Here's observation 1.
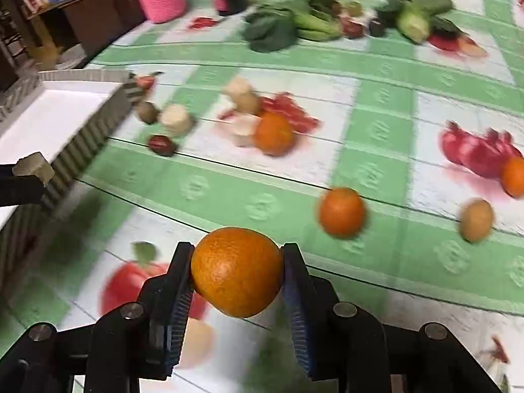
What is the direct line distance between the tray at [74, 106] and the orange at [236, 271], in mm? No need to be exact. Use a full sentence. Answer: Measured in 3D, the distance from the tray at [74, 106] to the orange at [236, 271] is 368 millimeters.
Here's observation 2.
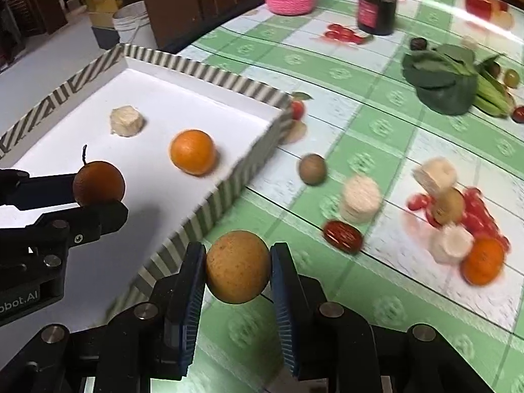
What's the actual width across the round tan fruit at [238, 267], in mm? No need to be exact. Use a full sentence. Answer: A grasp on the round tan fruit at [238, 267] requires a jaw opening of about 23 millimeters.
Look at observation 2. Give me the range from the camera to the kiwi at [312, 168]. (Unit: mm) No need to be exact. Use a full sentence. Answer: Looking through the camera, the kiwi at [312, 168] is about 216 millimeters away.
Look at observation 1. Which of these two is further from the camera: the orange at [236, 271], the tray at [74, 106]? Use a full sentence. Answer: Measured from the camera, the farther of the orange at [236, 271] and the tray at [74, 106] is the tray.
